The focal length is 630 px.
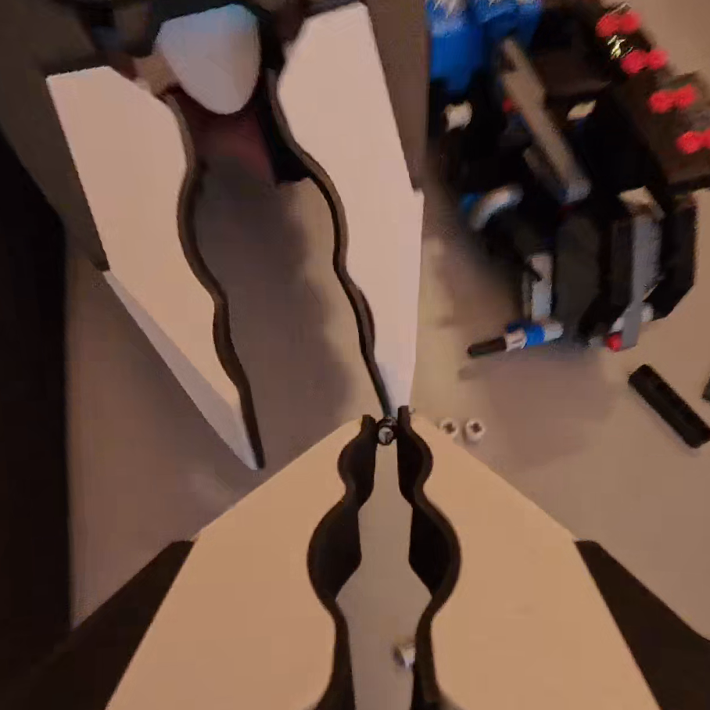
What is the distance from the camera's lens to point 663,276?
0.723 ft

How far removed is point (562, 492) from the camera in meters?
0.226

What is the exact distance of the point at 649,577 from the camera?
0.699 ft

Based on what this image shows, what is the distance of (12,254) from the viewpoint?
0.230m

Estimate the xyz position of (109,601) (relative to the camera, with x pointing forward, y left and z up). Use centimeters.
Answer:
(8.0, 3.2, -3.4)

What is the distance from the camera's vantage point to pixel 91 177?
158 millimetres

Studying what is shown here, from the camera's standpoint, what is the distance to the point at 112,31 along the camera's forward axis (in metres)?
0.167

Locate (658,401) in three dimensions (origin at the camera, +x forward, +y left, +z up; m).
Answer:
(0.243, -0.120, -0.021)

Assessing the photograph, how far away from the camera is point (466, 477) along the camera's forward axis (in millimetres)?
106

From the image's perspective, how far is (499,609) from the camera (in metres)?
0.077

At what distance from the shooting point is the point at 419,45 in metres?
0.162
